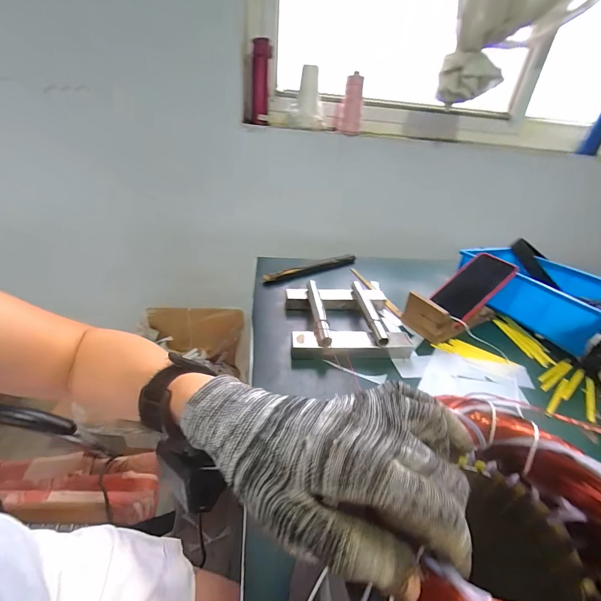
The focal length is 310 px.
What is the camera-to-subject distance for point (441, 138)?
44.02 inches

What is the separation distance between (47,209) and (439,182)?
1669 millimetres

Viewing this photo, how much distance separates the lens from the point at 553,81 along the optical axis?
1.079 m

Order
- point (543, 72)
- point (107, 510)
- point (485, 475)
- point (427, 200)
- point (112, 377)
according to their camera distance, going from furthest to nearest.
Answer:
point (427, 200) > point (543, 72) > point (107, 510) > point (112, 377) > point (485, 475)

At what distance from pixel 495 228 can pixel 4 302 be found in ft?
6.118

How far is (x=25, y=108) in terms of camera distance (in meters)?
1.023

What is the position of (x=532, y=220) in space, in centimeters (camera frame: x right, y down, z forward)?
(110.2, -38.1, 146.8)

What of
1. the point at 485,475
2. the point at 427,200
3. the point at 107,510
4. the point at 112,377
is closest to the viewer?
the point at 485,475

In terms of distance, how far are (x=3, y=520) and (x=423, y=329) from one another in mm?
611

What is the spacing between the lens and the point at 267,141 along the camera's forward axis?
1123mm

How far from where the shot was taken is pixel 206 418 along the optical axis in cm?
17.5

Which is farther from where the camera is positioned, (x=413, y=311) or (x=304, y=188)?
(x=304, y=188)

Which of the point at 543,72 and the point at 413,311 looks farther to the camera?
the point at 543,72

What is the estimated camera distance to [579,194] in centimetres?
130.3

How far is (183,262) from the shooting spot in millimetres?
1136

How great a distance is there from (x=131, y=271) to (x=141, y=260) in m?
0.062

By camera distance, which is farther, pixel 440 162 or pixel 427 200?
pixel 427 200

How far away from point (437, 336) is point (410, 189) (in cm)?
113.8

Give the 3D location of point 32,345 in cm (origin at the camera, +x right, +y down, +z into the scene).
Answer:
(-22.2, 3.7, 25.6)

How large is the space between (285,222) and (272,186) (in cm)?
28.5

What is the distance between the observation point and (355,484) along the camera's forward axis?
130 mm

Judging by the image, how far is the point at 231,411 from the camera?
174mm

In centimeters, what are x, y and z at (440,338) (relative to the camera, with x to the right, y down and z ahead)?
(24.4, 6.5, 53.9)
